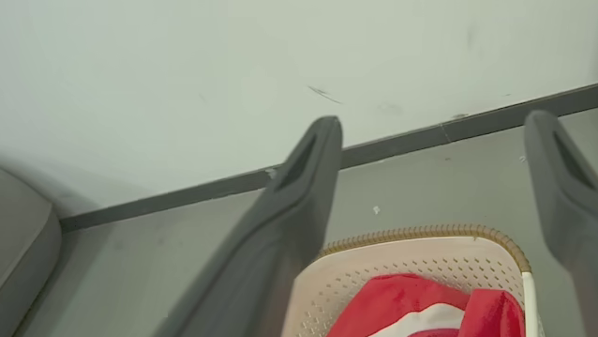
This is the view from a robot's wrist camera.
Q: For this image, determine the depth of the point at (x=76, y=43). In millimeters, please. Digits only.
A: 817
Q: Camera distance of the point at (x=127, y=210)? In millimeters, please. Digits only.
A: 1199
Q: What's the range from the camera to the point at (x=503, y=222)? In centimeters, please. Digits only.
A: 60.6
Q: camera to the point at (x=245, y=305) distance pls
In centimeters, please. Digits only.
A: 7.4
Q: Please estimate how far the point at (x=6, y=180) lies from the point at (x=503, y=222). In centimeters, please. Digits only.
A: 102.7
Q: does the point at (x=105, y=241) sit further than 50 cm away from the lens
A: yes
